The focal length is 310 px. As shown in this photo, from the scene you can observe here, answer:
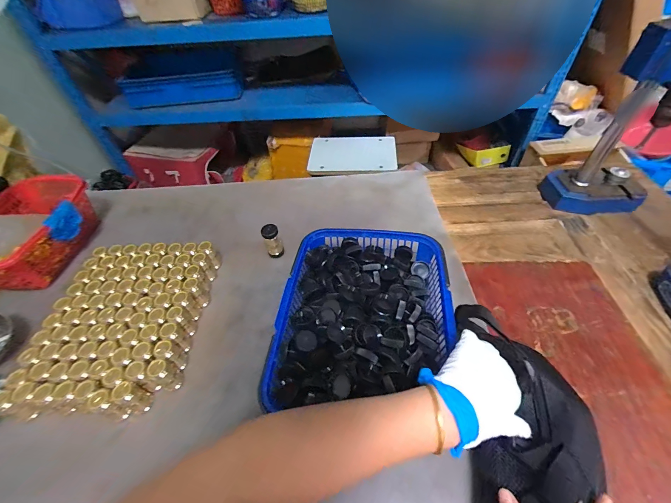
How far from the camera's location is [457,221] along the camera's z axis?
73.3 centimetres

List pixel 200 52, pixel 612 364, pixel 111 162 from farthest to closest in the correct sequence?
1. pixel 111 162
2. pixel 200 52
3. pixel 612 364

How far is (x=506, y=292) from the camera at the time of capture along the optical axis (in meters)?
0.585

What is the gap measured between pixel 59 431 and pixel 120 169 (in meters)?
1.398

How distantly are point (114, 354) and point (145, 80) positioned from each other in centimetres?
119.6

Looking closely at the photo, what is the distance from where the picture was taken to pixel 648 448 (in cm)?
41.0

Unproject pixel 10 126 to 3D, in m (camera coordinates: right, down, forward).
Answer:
(-0.925, -0.357, 0.869)

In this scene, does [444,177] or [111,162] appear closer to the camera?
[444,177]

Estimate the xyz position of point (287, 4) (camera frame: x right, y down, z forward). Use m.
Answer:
(-0.179, -0.927, 1.144)

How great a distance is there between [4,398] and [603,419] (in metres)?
0.874

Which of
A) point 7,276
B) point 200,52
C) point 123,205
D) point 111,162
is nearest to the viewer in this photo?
point 7,276

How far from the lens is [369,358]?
44.3cm

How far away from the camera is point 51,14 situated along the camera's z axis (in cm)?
103.1

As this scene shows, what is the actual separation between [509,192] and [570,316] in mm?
387

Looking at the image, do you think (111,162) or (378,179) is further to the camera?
(111,162)

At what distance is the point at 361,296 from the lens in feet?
1.699

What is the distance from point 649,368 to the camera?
0.478m

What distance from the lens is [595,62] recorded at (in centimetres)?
123.7

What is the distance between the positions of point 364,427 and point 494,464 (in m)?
0.225

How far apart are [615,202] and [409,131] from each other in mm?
1184

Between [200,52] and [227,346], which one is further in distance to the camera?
[200,52]

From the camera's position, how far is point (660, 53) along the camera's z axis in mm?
513

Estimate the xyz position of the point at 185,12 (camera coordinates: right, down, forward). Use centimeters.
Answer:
(-54.5, -87.0, 110.8)
